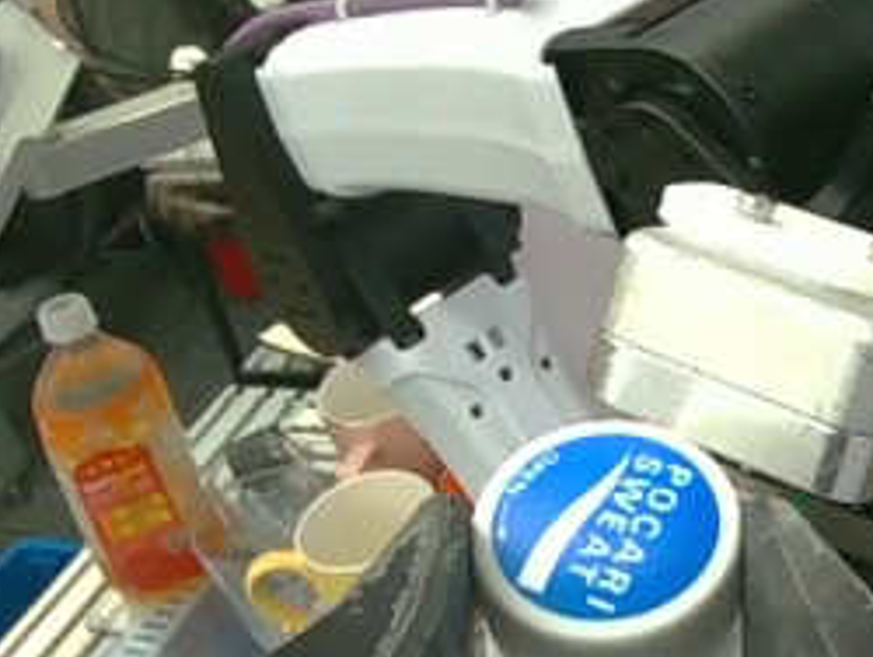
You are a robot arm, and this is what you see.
(1) Is the bottle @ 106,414 narrow enough for a parallel gripper with a 0.2 metres stroke? Yes or no?
Solution: Yes.
(2) To be centred horizontally in the shot, must the white cap @ 68,316 move to the right or to the left?
Solution: right
